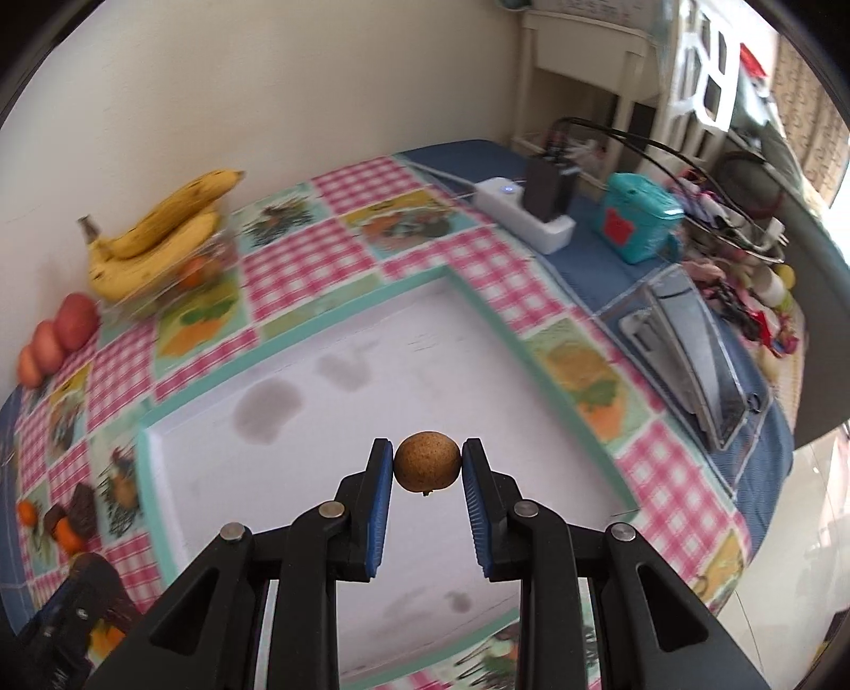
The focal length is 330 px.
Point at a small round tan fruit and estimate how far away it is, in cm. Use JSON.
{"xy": [426, 463], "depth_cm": 11.5}
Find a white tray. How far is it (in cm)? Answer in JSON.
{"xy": [426, 358], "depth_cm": 24.3}
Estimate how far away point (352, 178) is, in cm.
39.4
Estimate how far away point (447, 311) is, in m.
0.264
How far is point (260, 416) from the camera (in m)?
0.219
